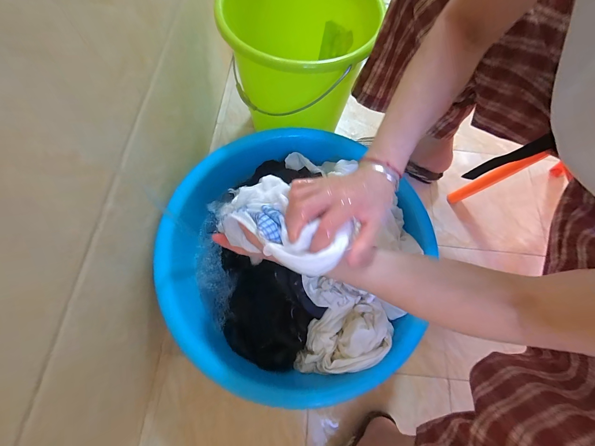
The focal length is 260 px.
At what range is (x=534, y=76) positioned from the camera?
1.198ft

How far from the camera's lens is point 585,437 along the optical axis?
220mm

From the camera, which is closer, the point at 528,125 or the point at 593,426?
the point at 593,426

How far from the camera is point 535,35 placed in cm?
33.5

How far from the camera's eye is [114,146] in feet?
1.140

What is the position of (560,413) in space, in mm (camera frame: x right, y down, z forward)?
(252, 183, 247)

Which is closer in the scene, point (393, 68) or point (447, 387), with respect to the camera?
point (393, 68)

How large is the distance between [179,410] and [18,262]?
45.8 cm

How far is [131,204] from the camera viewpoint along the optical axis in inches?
15.48

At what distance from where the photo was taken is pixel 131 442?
18.72 inches

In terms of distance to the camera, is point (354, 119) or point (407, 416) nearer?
point (407, 416)

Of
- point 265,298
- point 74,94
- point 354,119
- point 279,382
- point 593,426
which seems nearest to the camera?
point 593,426

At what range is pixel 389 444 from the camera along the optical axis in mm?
427

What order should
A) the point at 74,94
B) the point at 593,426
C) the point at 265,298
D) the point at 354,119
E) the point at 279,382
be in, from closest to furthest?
the point at 593,426, the point at 74,94, the point at 279,382, the point at 265,298, the point at 354,119

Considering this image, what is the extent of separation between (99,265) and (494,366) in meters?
0.528

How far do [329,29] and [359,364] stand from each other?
28.96 inches

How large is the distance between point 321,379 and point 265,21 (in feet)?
2.453

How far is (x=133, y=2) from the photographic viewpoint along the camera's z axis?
1.160ft

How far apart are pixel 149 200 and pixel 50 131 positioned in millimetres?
186

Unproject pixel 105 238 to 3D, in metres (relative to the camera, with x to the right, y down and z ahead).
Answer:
(-0.258, 0.021, 0.347)

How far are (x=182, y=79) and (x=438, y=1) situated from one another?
1.557 ft

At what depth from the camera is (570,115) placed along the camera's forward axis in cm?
19.9

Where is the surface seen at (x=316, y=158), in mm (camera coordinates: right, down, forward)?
(43, -144, 578)
